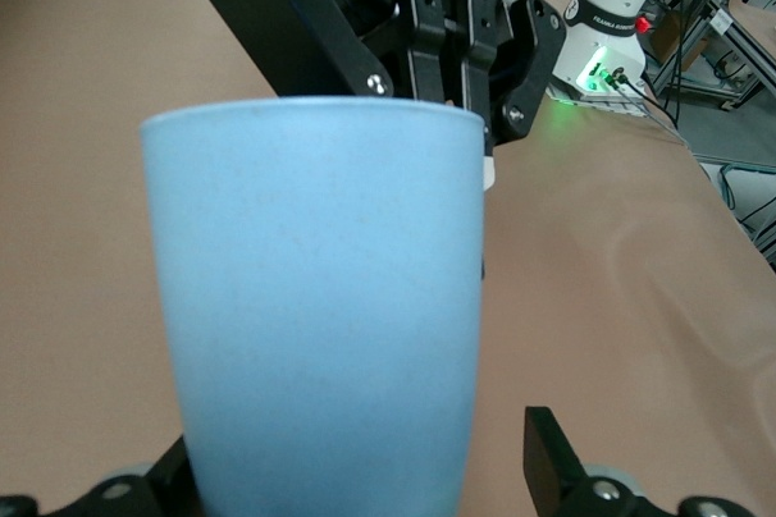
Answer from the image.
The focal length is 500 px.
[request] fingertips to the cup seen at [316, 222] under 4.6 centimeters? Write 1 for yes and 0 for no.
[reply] 0
